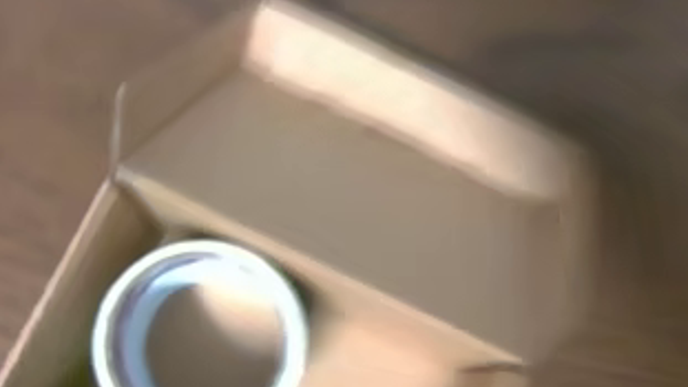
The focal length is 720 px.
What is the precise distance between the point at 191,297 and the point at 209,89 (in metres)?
0.112

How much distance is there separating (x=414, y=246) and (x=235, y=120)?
4.53 inches

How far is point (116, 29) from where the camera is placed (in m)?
0.439

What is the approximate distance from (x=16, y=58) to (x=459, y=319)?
11.65 inches

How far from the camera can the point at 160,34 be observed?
1.444 ft

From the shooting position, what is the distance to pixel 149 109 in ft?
1.085

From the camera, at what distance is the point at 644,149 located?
0.435 meters

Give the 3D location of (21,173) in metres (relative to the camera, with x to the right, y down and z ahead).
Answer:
(-0.177, -0.010, 0.414)

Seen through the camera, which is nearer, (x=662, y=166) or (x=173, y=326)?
(x=173, y=326)

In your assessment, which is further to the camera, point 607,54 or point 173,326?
point 607,54

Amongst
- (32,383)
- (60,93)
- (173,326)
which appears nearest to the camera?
(32,383)

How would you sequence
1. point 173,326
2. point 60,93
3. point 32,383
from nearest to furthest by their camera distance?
point 32,383 < point 173,326 < point 60,93

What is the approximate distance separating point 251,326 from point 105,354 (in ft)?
0.325

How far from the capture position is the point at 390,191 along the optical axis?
1.209 feet

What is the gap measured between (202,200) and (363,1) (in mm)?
193

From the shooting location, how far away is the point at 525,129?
0.386 meters

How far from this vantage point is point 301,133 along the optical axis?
1.269 feet

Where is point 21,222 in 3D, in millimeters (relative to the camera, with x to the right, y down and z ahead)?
(-175, 17, 407)

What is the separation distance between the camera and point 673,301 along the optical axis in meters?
0.411

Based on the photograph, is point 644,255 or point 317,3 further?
point 317,3

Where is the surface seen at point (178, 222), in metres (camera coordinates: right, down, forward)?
(-0.077, 0.014, 0.345)

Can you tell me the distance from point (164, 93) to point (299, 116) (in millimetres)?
83

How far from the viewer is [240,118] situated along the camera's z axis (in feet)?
1.242
